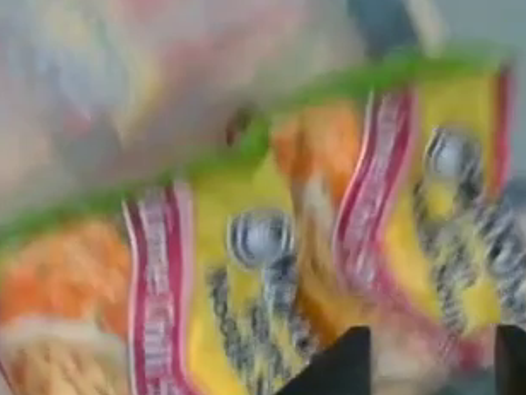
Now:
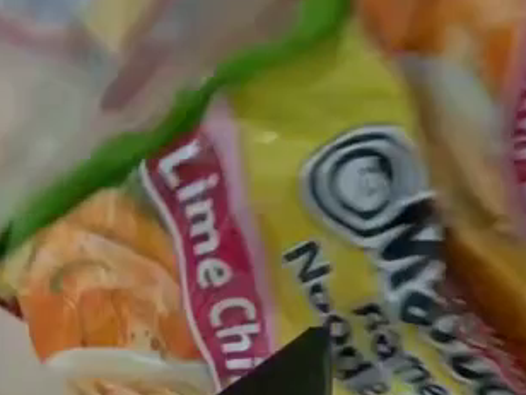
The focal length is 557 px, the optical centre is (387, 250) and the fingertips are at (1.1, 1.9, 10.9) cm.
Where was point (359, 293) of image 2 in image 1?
[250, 304]
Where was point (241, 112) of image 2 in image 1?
[195, 189]
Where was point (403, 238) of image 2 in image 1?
[281, 275]
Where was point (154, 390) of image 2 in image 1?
[85, 361]
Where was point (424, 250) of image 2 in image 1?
[291, 284]
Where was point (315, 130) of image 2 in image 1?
[239, 206]
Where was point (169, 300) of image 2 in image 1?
[119, 295]
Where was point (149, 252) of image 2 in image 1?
[113, 262]
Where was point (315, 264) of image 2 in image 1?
[222, 285]
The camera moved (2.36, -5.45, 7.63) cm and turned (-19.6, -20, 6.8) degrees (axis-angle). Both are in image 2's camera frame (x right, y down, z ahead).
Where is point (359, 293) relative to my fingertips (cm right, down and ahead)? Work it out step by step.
Match in image 1: (250, 304)
Lens distortion: small
With the camera's turn undone = (250, 304) rotated by (19.6, 20, -6.8) degrees = (444, 114)
Parallax in y = 114 - 293 = -179 px
Pixels from centre = 114 - 250 = -136 px
Depth = (focal length × move down - pixels from centre × move ahead) / parallax = (557 × (-5.45) - (-136) × 7.63) / (-179) = (-3035.65 - (-1037.68)) / (-179) = -1997.97 / (-179) = 11.2 cm
Right of the camera = (x - centre x) × depth / focal length = (359 - 387) × 11.2 / 557 = -0.6 cm
Down from the camera = (y - centre y) × depth / focal length = (293 - 250) × 11.2 / 557 = 0.9 cm
From the fingertips = (right, down, depth) - fingertips = (-0.6, 0.9, 11.2) - (1.1, 1.9, 10.9) = (-1.7, -1.0, 0.3) cm
Between the fingers? maybe
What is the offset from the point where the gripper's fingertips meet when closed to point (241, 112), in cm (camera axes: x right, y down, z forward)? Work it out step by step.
Match in image 1: (195, 189)
Lens distortion: small
With the camera's turn undone = (195, 189) rotated by (19.6, 20, -6.8) degrees = (372, 3)
Parallax in x = 372 - 241 = 131 px
Pixels from centre = 372 - 387 = -15 px
Depth = (focal length × move right - pixels from centre × move ahead) / parallax = (557 × 2.36 - (-15) × 7.63) / 131 = (1314.52 - (-114.45)) / 131 = 1428.97 / 131 = 10.9 cm
Right of the camera = (x - centre x) × depth / focal length = (241 - 387) × 10.9 / 557 = -2.9 cm
Down from the camera = (y - centre y) × depth / focal length = (112 - 250) × 10.9 / 557 = -2.7 cm
From the fingertips = (right, down, depth) - fingertips = (-2.9, -2.7, 10.9) - (1.1, 1.9, 10.9) = (-4.0, -4.6, 0.0) cm
Between the fingers? no
